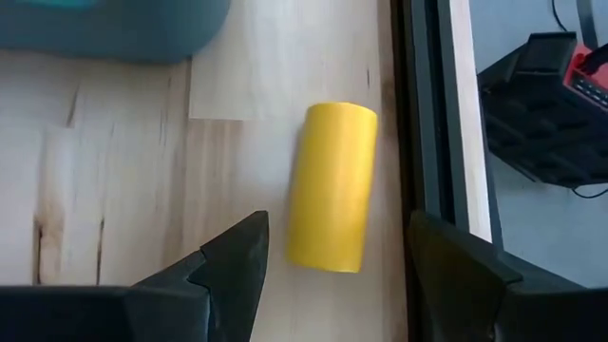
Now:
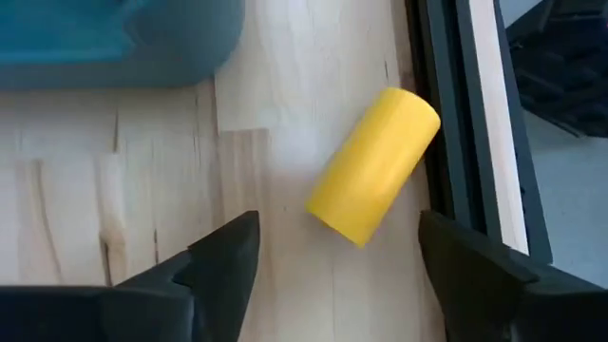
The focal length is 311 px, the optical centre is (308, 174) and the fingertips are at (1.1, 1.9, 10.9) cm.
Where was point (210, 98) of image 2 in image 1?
[184, 81]
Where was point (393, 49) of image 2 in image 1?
[376, 57]
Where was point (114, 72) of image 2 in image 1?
[76, 28]
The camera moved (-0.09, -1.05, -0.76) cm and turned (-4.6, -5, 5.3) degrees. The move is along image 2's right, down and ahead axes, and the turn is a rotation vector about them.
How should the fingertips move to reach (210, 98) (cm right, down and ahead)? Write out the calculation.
Same point in image 1: (184, 81)
Lens distortion: small
Without the rotation = (184, 81) rotated by (4.6, 5, -5.3) degrees = (203, 67)
Shift in y = 67 − 98 = -31 px
Pixels from centre = 67 − 174 = -107 px
Depth = (focal length × move down − pixels from centre × move ahead) / shift = (311 × (-1.05) − (-107) × (-0.76)) / (-31) = (-326.55 − 81.32) / (-31) = -407.87 / (-31) = 13.2 cm
Right of the camera = (x − centre x) × depth / focal length = (210 − 308) × 13.2 / 311 = -4.2 cm
Down from the camera = (y − centre y) × depth / focal length = (98 − 174) × 13.2 / 311 = -3.2 cm
From the fingertips = (right, down, depth) − fingertips = (-4.2, -3.2, 13.2) − (1.1, 1.9, 10.9) = (-5.3, -5.1, 2.3) cm
Between the fingers? no
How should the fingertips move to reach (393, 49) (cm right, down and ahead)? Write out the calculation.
Same point in image 1: (376, 57)
Lens distortion: small
Without the rotation = (376, 57) rotated by (4.6, 5, -5.3) degrees = (395, 17)
Shift in y = 17 − 49 = -32 px
Pixels from centre = 17 − 174 = -157 px
Depth = (focal length × move down − pixels from centre × move ahead) / shift = (311 × (-1.05) − (-157) × (-0.76)) / (-32) = (-326.55 − 119.32) / (-32) = -445.87 / (-32) = 13.9 cm
Right of the camera = (x − centre x) × depth / focal length = (393 − 308) × 13.9 / 311 = 3.8 cm
Down from the camera = (y − centre y) × depth / focal length = (49 − 174) × 13.9 / 311 = -5.6 cm
From the fingertips = (right, down, depth) − fingertips = (3.8, -5.6, 13.9) − (1.1, 1.9, 10.9) = (2.7, -7.5, 3.0) cm
Between the fingers? no
